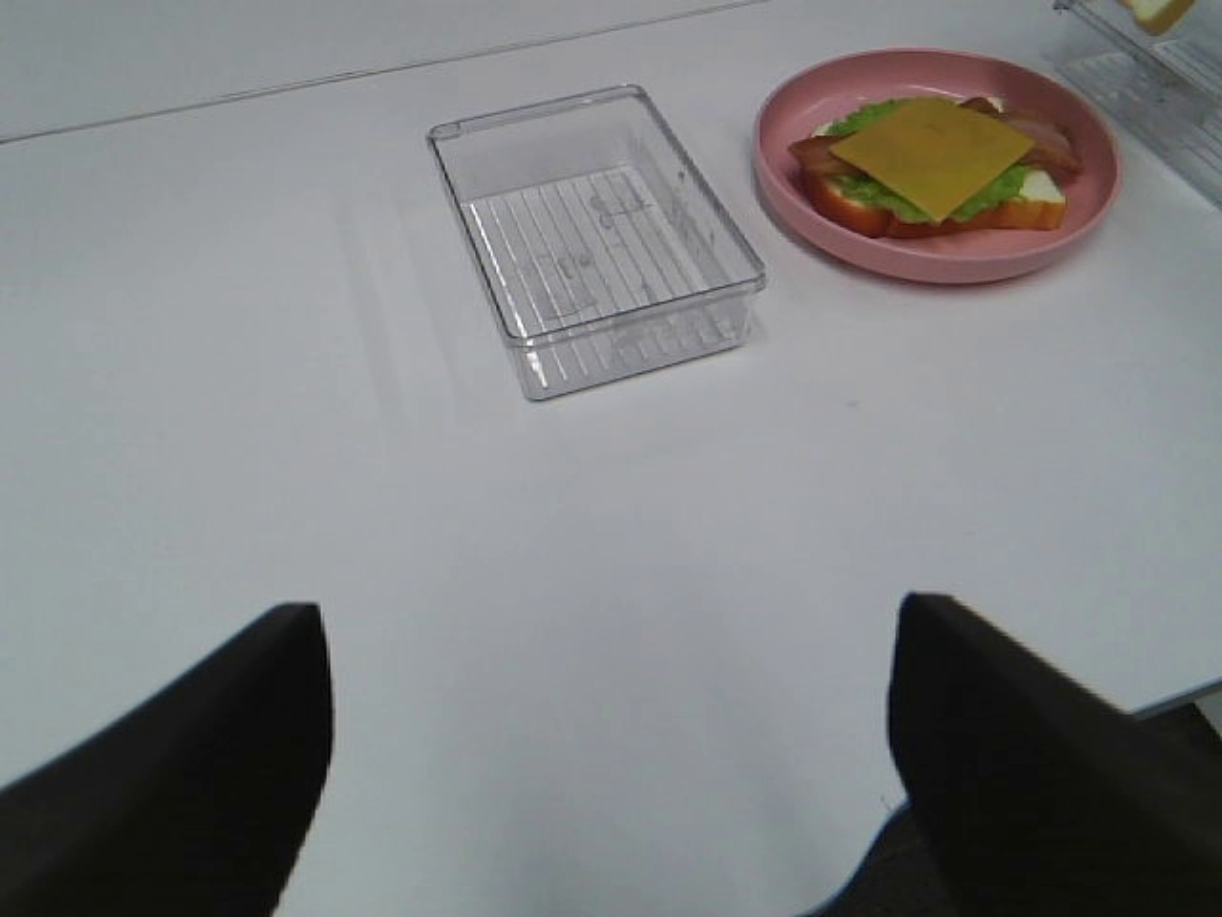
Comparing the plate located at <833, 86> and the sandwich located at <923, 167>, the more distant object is the plate.
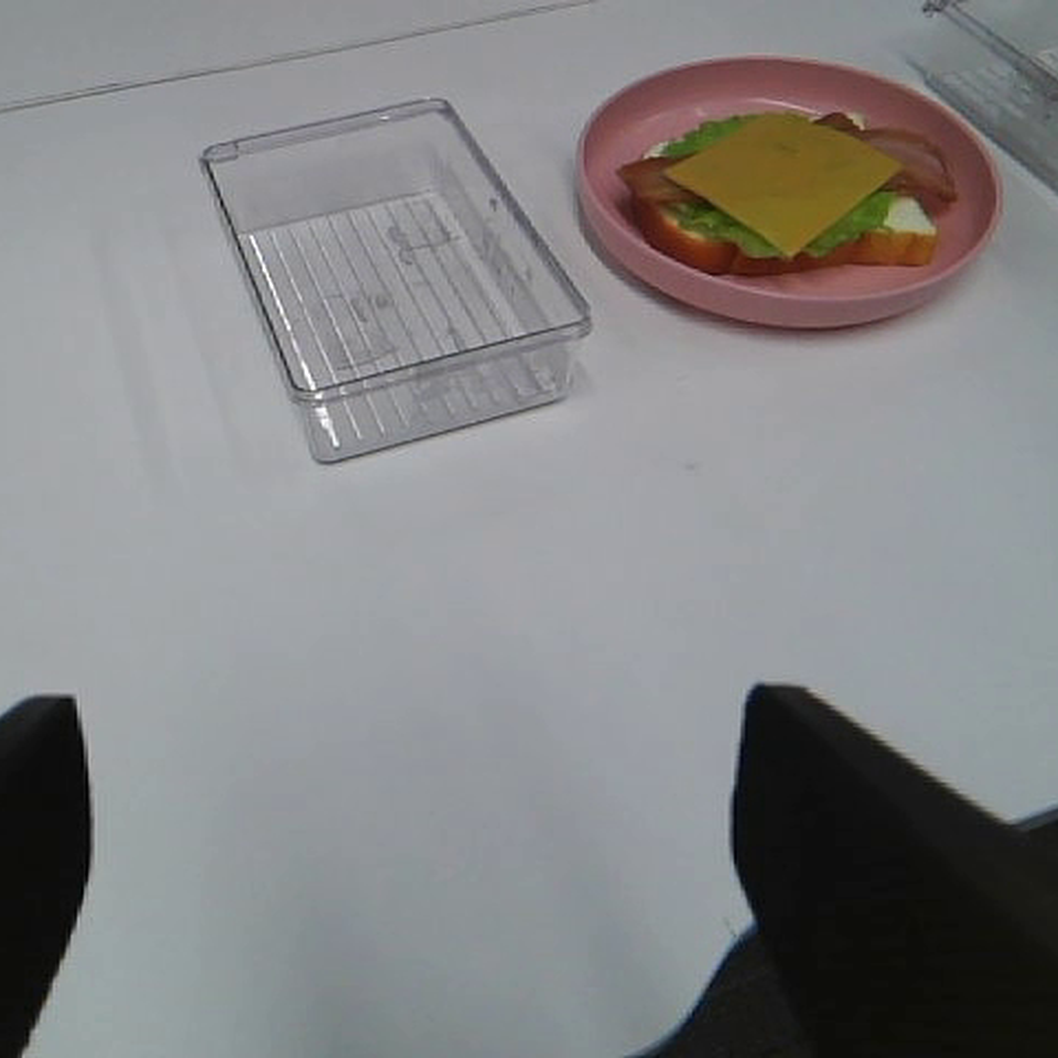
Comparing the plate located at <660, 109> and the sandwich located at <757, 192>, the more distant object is the plate.
